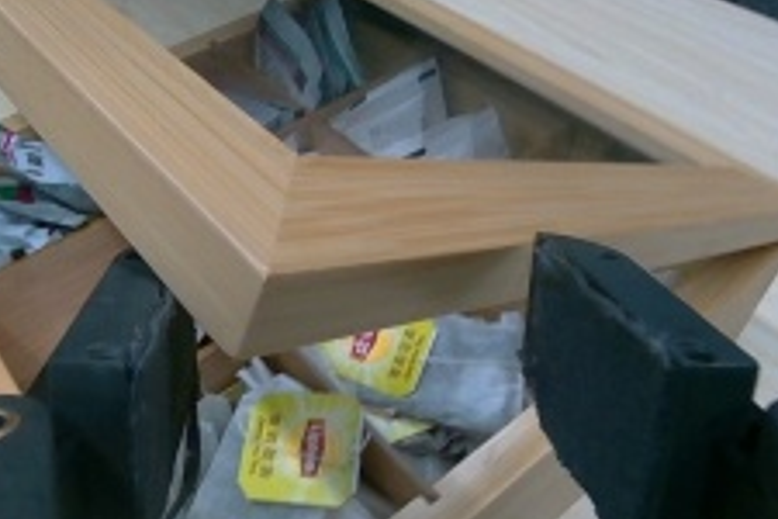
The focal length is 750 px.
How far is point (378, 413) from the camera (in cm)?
22.1
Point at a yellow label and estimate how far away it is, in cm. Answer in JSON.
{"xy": [299, 451], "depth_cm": 19.0}
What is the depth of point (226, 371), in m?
0.215
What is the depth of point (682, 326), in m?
0.071
